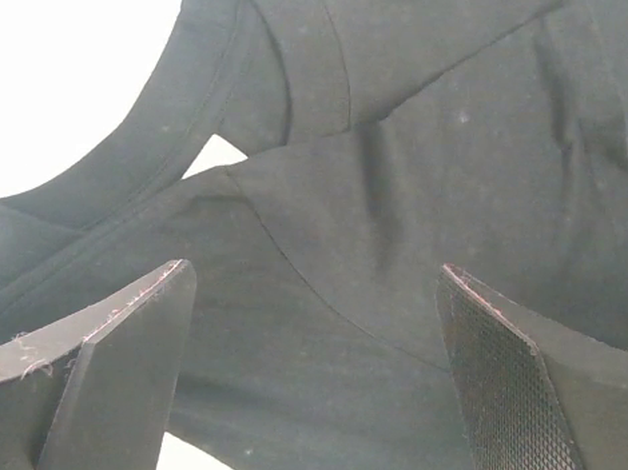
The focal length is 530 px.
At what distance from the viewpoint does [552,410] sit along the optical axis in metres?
0.075

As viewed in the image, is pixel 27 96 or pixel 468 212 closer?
pixel 27 96

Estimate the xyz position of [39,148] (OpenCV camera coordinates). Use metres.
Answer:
(-0.107, -0.034, 0.202)

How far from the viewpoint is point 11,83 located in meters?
0.197

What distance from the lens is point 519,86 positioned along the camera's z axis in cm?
23.9

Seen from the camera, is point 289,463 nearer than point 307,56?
No

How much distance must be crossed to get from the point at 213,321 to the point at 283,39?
0.122m

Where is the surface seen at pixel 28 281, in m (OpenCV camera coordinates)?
(-0.113, 0.018, 0.207)

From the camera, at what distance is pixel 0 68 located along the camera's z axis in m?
0.195

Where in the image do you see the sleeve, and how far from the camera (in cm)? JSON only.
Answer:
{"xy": [99, 195], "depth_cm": 20.9}

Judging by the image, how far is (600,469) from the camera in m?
0.064

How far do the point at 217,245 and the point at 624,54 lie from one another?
215 millimetres

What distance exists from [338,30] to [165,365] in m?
0.161

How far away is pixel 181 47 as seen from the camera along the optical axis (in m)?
0.207

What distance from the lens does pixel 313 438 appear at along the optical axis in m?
0.240

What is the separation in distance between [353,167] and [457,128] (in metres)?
0.052

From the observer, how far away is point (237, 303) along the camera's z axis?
8.87 inches

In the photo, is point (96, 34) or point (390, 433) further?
point (390, 433)
